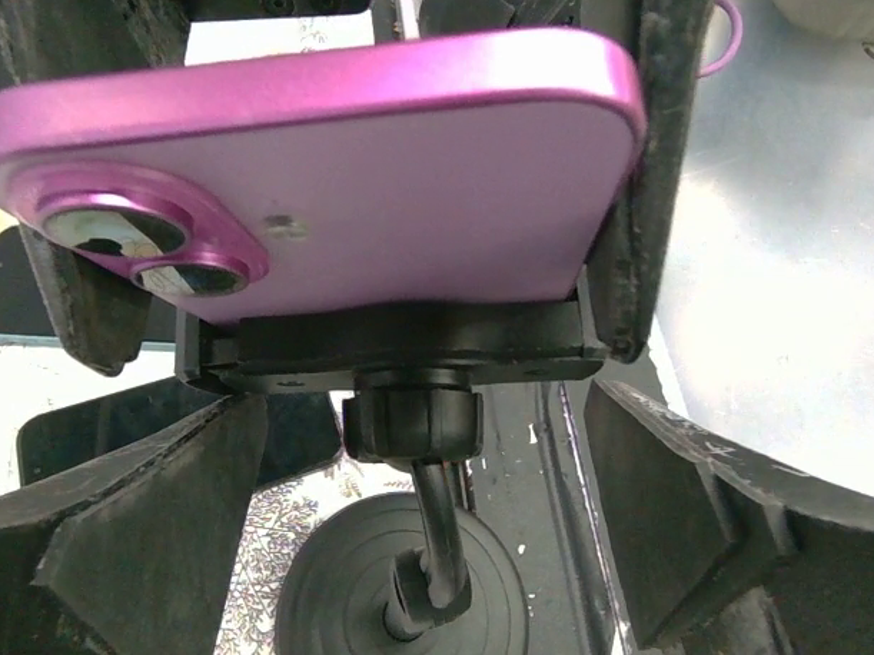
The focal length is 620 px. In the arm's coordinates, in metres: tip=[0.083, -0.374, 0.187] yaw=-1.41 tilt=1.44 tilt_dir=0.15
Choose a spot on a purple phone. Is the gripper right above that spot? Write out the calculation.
Purple phone: at (319, 182)
Going straight down, the gripper lands at: (395, 546)
Offset right in the image ≈ -0.019 m
Offset up in the image ≈ -0.016 m (as if seen from straight overhead; perspective puts the point's pixel above the landing spot)
Image right, in the arm's axes = (cos(yaw), sin(yaw)) = (cos(-1.41), sin(-1.41)) = (0.160, -0.987)
Image up, in the arm's axes = (-sin(yaw), cos(yaw)) = (0.987, 0.160)
Move = offset right × image right + offset up × image up = -0.019 × (0.160, -0.987) + (-0.016) × (0.987, 0.160) = (-0.019, 0.016) m
New position = tip + move = (0.083, -0.374) + (-0.019, 0.016) = (0.064, -0.358) m
Length of the move = √((-0.019)² + 0.016²) = 0.025 m
Lined up (within 0.02 m)? 0.025 ≥ 0.02, so no
